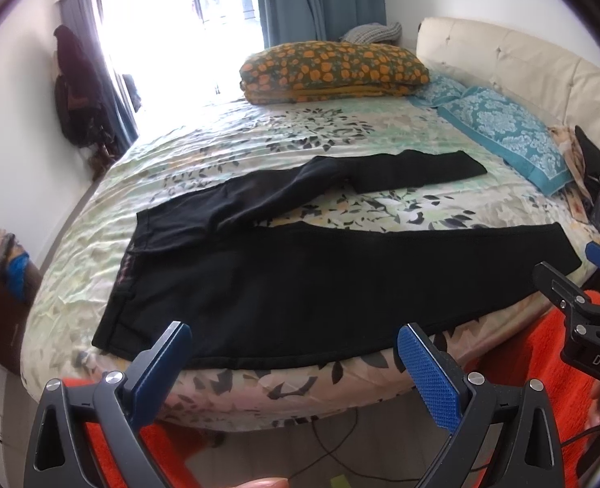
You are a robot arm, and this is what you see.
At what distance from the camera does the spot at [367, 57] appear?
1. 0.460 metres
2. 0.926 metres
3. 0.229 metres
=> 2.
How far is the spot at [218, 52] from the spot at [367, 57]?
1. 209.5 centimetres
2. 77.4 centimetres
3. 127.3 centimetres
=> 1.
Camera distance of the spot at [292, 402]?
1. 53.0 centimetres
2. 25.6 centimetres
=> 2.
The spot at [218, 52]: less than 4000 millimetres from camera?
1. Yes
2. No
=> 1.
